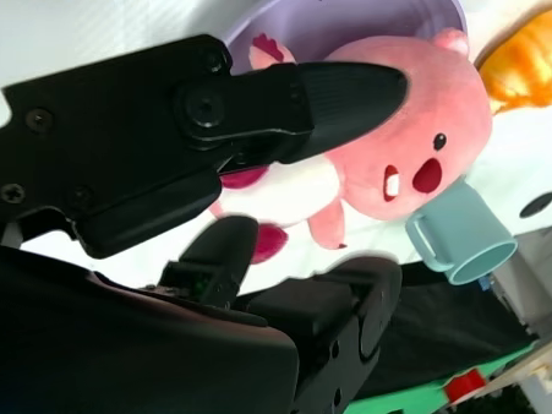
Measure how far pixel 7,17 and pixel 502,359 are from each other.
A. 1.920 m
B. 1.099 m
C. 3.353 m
B. 1.099 m
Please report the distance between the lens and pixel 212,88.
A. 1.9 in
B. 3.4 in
B. 3.4 in
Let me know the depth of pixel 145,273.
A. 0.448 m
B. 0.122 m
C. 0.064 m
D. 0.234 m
A. 0.448 m
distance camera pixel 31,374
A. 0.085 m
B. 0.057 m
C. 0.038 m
B. 0.057 m
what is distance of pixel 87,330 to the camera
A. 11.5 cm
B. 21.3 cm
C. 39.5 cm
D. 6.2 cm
D. 6.2 cm
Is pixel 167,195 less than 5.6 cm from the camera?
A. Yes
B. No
B. No
